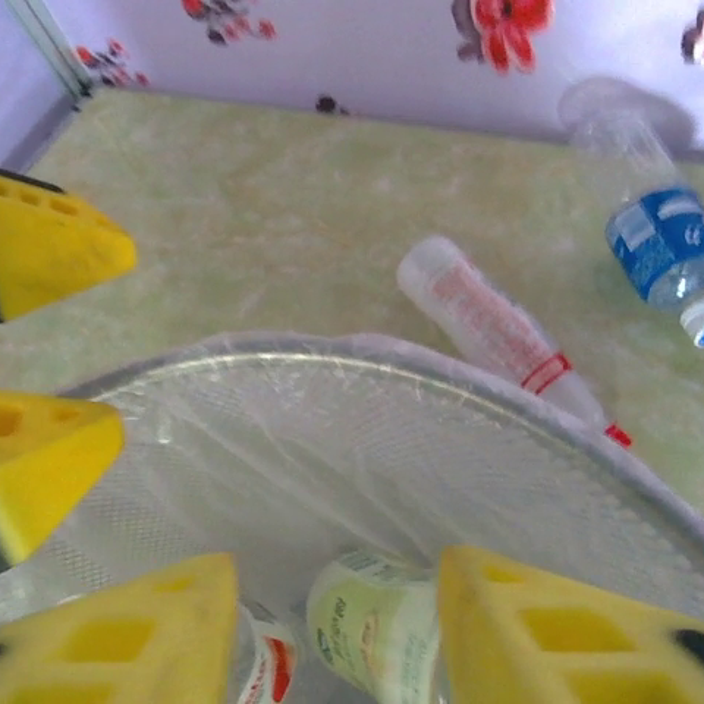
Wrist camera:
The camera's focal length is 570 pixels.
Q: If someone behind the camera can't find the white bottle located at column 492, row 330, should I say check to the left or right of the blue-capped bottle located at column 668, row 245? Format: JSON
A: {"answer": "left"}
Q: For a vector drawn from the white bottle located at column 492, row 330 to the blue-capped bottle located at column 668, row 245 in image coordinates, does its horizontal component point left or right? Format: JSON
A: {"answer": "right"}
